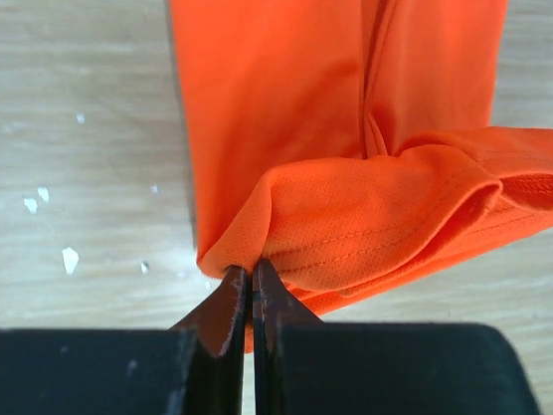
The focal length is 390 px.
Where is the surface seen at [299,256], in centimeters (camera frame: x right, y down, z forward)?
(0.8, 1.8, 14.4)

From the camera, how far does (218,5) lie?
225mm

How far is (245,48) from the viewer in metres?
0.233

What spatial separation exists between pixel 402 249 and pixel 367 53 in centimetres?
16.3

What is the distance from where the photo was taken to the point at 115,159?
0.237 meters

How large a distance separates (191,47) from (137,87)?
40 millimetres

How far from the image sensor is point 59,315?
0.251 m

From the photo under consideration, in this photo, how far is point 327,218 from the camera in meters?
0.145

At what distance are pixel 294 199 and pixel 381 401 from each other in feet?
0.390

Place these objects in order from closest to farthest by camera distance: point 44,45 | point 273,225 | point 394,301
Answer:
point 273,225 < point 44,45 < point 394,301

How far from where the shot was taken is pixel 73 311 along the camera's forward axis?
25.3cm

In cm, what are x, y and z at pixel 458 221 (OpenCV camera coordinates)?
(6.7, 0.5, 14.7)

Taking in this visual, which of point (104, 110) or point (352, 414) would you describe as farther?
point (104, 110)

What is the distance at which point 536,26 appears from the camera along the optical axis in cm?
28.8

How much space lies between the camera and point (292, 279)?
14.5 cm

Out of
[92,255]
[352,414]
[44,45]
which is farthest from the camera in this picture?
[92,255]

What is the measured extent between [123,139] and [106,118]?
0.015m

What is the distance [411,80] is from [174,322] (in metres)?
0.232

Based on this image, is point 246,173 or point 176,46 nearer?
point 176,46

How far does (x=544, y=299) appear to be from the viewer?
0.360 m

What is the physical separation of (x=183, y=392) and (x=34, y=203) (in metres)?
0.244

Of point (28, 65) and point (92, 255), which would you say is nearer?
point (28, 65)

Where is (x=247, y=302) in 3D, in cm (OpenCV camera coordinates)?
(-0.8, 2.5, 10.3)
